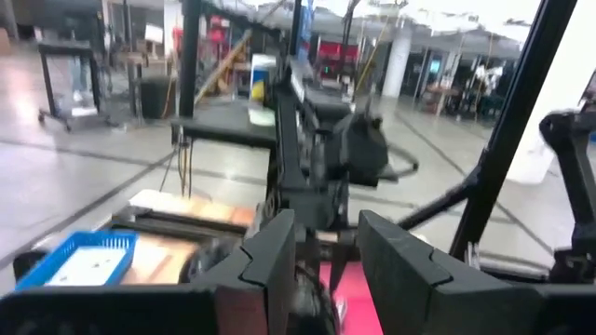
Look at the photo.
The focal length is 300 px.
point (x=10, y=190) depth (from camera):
218.2 centimeters.
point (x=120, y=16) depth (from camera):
420.8 centimeters.
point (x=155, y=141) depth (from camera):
345.2 centimeters.
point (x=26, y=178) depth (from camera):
235.7 centimeters.
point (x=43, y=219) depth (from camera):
193.1 centimeters.
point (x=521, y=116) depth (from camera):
47.8 centimeters.
